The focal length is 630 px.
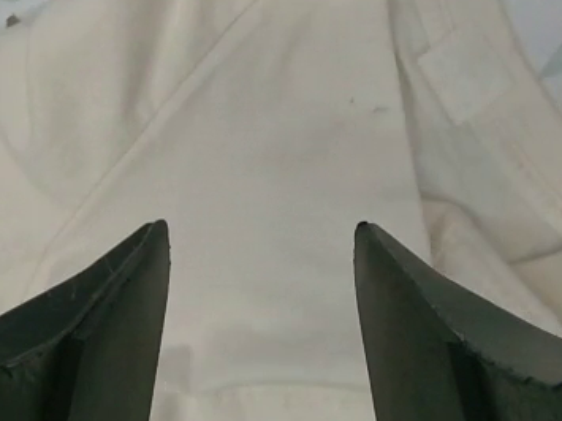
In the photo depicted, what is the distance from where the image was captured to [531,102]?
0.769ft

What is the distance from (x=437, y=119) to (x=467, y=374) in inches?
7.29

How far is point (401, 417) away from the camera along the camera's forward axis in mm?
103

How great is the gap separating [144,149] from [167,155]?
10 millimetres

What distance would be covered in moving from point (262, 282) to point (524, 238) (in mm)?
110

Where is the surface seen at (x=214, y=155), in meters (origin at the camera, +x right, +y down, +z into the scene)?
(-0.028, -0.023, 0.262)

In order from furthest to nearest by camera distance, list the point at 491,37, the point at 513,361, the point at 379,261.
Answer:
the point at 491,37 > the point at 379,261 > the point at 513,361

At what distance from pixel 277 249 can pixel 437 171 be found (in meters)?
0.07

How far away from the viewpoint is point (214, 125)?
0.26m

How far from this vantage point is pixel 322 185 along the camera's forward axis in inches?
10.16

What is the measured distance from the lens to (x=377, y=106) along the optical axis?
24.4 cm

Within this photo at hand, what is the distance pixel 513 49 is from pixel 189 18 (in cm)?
12.6

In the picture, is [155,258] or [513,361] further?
[155,258]

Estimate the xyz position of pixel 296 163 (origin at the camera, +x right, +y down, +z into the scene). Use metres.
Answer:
(0.006, -0.019, 0.257)

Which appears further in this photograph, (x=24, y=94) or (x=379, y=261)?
(x=24, y=94)

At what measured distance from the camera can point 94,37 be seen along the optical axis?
0.835ft

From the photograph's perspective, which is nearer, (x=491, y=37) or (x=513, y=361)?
(x=513, y=361)

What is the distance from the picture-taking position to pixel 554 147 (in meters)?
0.24

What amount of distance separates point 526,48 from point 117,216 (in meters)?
0.18

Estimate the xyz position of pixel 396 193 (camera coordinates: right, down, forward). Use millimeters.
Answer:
(47, -7, 254)

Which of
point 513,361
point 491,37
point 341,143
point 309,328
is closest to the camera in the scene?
point 513,361

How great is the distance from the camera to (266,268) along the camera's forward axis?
273mm

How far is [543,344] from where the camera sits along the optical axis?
79mm
